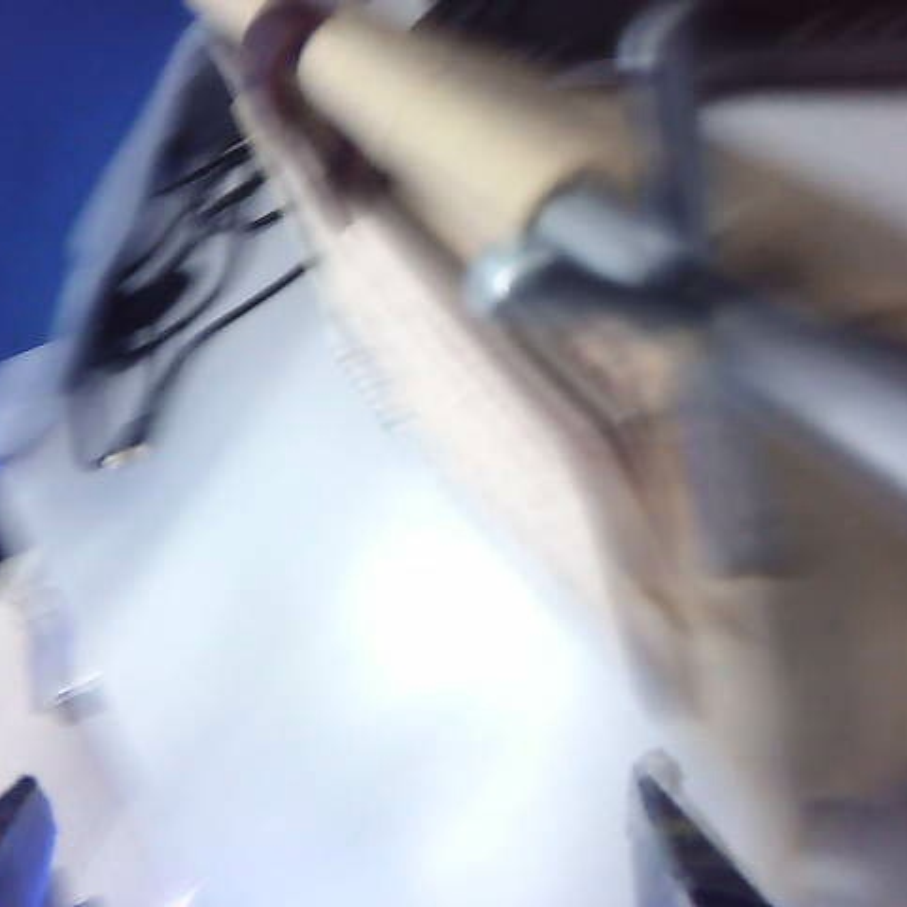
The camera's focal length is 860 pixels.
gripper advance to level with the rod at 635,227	26 millimetres.
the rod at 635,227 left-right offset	31 millimetres right.
